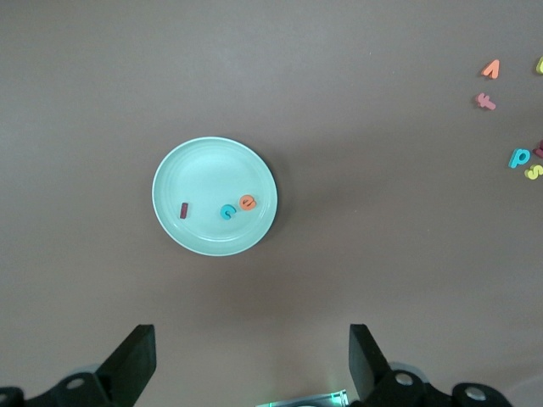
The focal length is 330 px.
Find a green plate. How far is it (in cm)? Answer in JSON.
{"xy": [206, 173], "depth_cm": 52.6}
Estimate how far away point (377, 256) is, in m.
0.581
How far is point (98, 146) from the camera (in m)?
0.514
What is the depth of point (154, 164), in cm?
52.5
